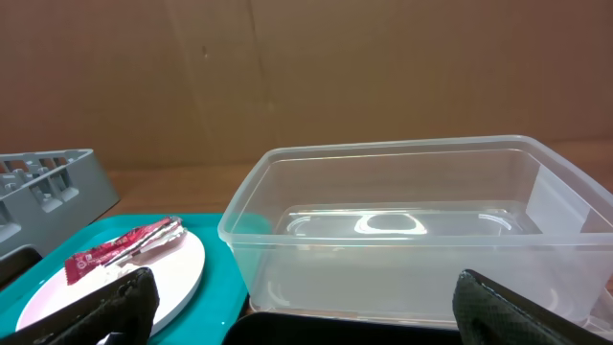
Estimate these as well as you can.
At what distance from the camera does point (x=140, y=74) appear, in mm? 602 mm
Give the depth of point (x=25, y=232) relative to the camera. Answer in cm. 42.4 cm
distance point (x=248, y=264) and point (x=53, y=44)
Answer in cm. 64.2 cm
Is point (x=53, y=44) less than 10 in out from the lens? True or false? false
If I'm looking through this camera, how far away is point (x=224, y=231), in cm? 26.2 cm
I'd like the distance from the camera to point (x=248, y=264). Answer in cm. 27.2 cm
